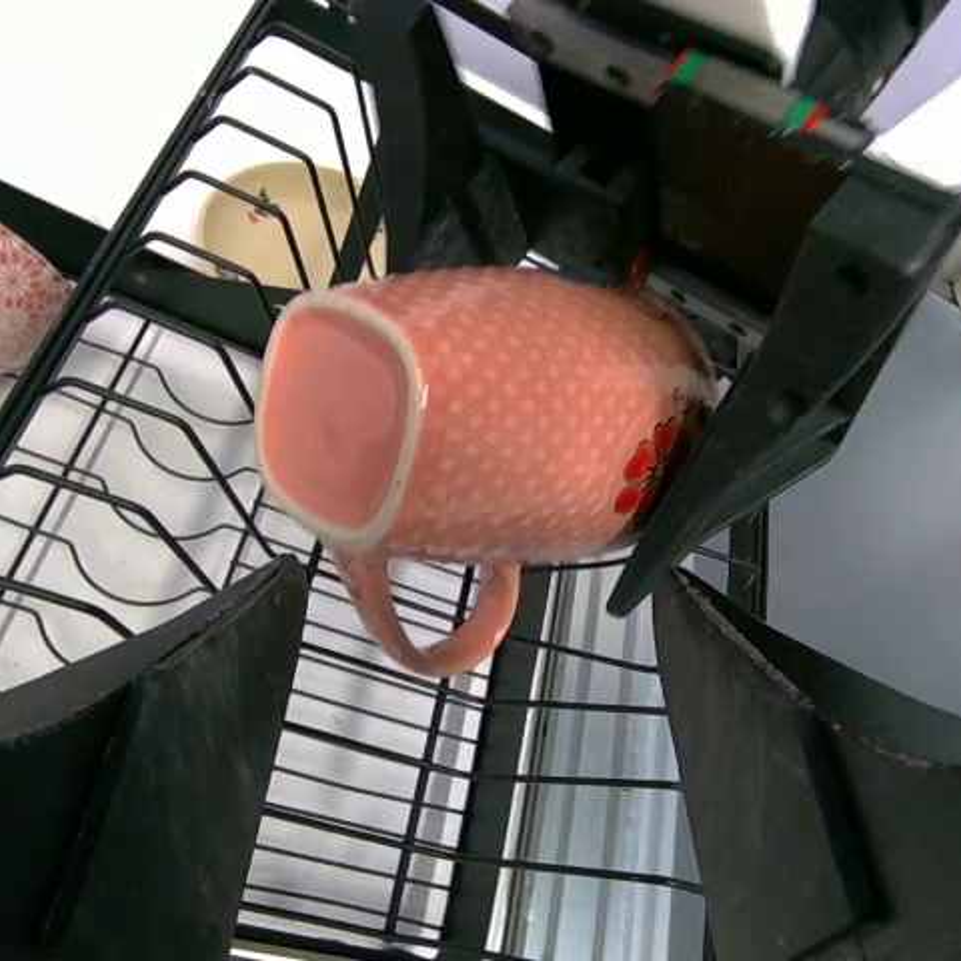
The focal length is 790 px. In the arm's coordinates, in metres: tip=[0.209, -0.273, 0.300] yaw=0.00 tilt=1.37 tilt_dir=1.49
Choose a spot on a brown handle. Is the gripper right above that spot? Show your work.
Brown handle: pixel (365, 575)
Going straight down, the gripper lands at: (404, 641)
Error right in the picture ≈ -0.013 m
Error up in the picture ≈ 0.011 m
Picture right, in the arm's axes = (cos(yaw), sin(yaw)) = (cos(0.00), sin(0.00)) = (1.000, 0.000)
Picture up, in the arm's axes = (-sin(yaw), cos(yaw)) = (0.000, 1.000)
Move = error right × picture right + error up × picture up = -0.013 × (1.000, 0.000) + 0.011 × (0.000, 1.000) = (-0.013, 0.011) m
Target = tip + move = (0.209, -0.273) + (-0.013, 0.011) = (0.196, -0.262) m
Length of the move = √((-0.013)² + 0.011²) = 0.017 m
Lined up (within 0.02 m)? 0.017 < 0.02, so yes
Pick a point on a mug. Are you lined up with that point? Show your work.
Mug: pixel (499, 419)
Going straight down, the gripper lands at: (404, 641)
Error right in the picture ≈ 0.000 m
Error up in the picture ≈ 0.030 m
Picture right, in the arm's axes = (cos(yaw), sin(yaw)) = (cos(0.00), sin(0.00)) = (1.000, 0.000)
Picture up, in the arm's axes = (-sin(yaw), cos(yaw)) = (0.000, 1.000)
Move = error right × picture right + error up × picture up = 0.000 × (1.000, 0.000) + 0.030 × (0.000, 1.000) = (0.000, 0.030) m
Target = tip + move = (0.209, -0.273) + (0.000, 0.030) = (0.209, -0.243) m
Length of the move = √(0.000² + 0.030²) = 0.030 m
Lined up (within 0.02 m)? 0.030 ≥ 0.02, so no
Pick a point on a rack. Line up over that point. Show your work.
Rack: pixel (91, 501)
Going straight down, the gripper lands at: (404, 641)
Error right in the picture ≈ -0.103 m
Error up in the picture ≈ 0.115 m
Picture right, in the arm's axes = (cos(yaw), sin(yaw)) = (cos(0.00), sin(0.00)) = (1.000, 0.000)
Picture up, in the arm's axes = (-sin(yaw), cos(yaw)) = (0.000, 1.000)
Move = error right × picture right + error up × picture up = -0.103 × (1.000, 0.000) + 0.115 × (0.000, 1.000) = (-0.103, 0.115) m
Target = tip + move = (0.209, -0.273) + (-0.103, 0.115) = (0.106, -0.158) m
Length of the move = √((-0.103)² + 0.115²) = 0.154 m
Lined up to begin with (within 0.02 m)? 0.154 ≥ 0.02, so no
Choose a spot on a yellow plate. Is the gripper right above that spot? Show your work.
Yellow plate: pixel (245, 235)
Going straight down, the gripper lands at: (404, 641)
Error right in the picture ≈ -0.061 m
Error up in the picture ≈ 0.316 m
Picture right, in the arm's axes = (cos(yaw), sin(yaw)) = (cos(0.00), sin(0.00)) = (1.000, 0.000)
Picture up, in the arm's axes = (-sin(yaw), cos(yaw)) = (0.000, 1.000)
Move = error right × picture right + error up × picture up = -0.061 × (1.000, 0.000) + 0.316 × (0.000, 1.000) = (-0.061, 0.316) m
Target = tip + move = (0.209, -0.273) + (-0.061, 0.316) = (0.148, 0.043) m
Length of the move = √((-0.061)² + 0.316²) = 0.322 m
Lined up (within 0.02 m)? 0.322 ≥ 0.02, so no
